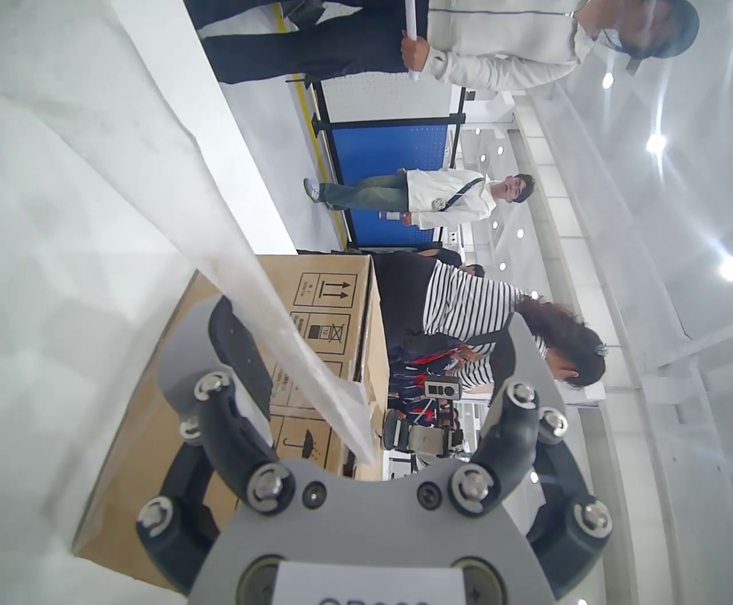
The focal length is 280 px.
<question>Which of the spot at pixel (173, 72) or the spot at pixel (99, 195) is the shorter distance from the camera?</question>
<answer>The spot at pixel (99, 195).</answer>
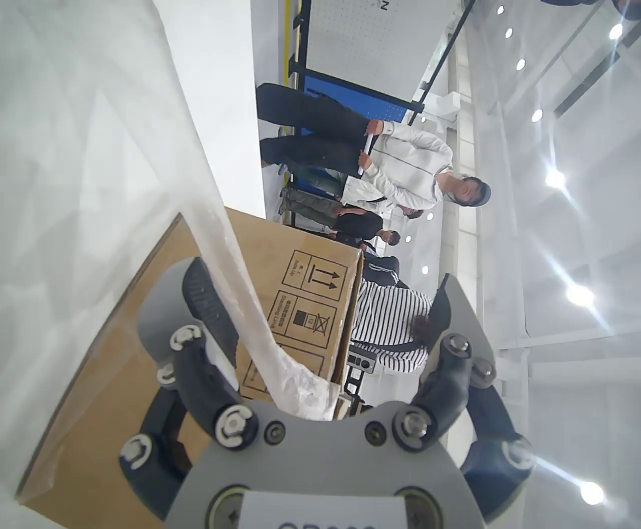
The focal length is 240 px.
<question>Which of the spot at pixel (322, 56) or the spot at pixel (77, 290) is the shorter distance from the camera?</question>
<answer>The spot at pixel (77, 290).</answer>
